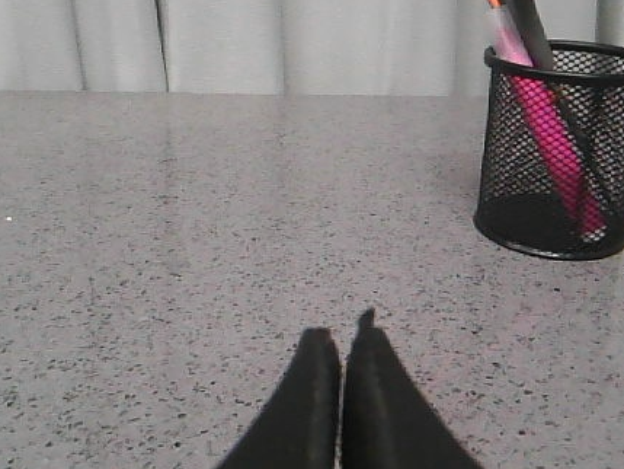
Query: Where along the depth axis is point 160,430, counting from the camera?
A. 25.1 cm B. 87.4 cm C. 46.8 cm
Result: A
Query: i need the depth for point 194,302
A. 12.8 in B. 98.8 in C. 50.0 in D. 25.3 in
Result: A
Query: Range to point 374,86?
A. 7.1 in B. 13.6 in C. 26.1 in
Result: C
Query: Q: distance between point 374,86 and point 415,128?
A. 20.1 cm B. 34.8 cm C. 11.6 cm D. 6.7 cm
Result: C
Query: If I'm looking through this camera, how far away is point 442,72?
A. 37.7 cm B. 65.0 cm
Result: B
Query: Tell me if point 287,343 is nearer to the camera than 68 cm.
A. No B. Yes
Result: B
